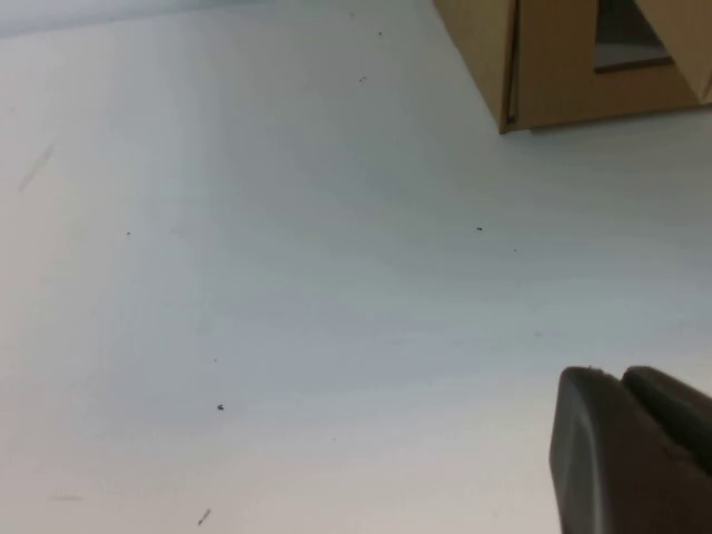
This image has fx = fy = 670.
Tell me if point (x=641, y=419) is farther away than point (x=6, y=455). True or false? Answer: false
Estimate how far from the lens point (x=116, y=90) is. Use centimetres. Answer: 59.5
Give me the range from the camera to point (x=18, y=255). Use centimetres. Answer: 42.0
distance from camera to point (x=191, y=53) (centimetres)? Answer: 63.9
From the camera, how far is point (x=309, y=102) (centimetres)? Answer: 53.4
What's the depth of point (x=591, y=178) in this frame (centimetres)? Answer: 41.5
